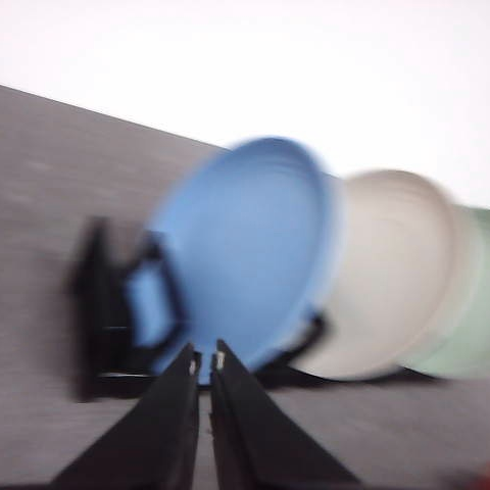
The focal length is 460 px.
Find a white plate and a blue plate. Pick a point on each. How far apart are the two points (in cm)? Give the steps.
White plate: pixel (397, 296), depth ≈ 42.1 cm
Blue plate: pixel (247, 227), depth ≈ 40.3 cm
Gap across the image ≈ 15.1 cm
Depth gap = 42.1 - 40.3 = 1.8 cm
Straight-line distance = √(gap across the image² + depth gap²) = √(15.1² + 1.8²) = 15.2 cm
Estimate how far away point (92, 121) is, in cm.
67.1
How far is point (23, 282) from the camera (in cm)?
38.5
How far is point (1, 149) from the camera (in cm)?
52.5
